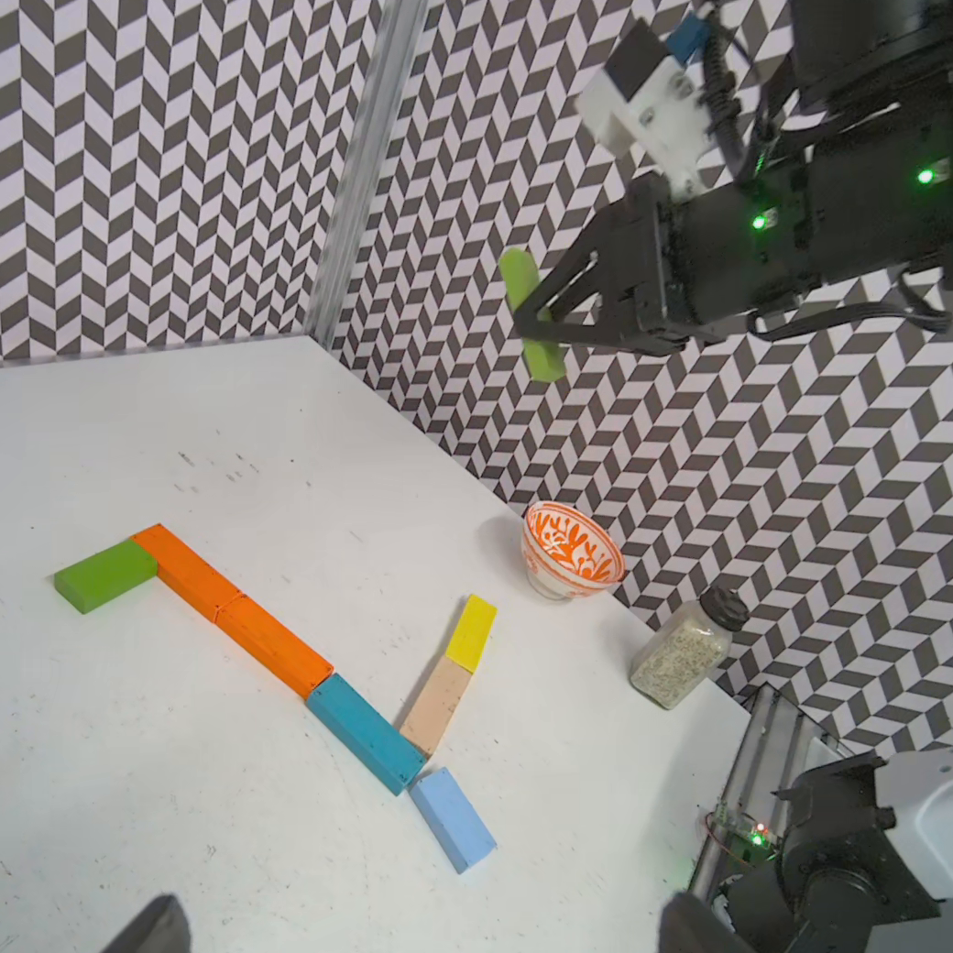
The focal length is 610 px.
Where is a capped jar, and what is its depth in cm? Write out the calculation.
Position in the image: (682, 653)
Opposite edges: (646, 696), (735, 592)
Apparent span = sqrt((735 - 646)^2 + (696 - 592)^2) = 137 px
Actual span ≈ 11.8 cm
Depth = focal length * actual span / apparent span = 610 * 11.8 / 137 = 52.5 cm
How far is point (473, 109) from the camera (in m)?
0.69
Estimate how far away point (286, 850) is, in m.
0.36
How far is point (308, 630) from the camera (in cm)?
48.6
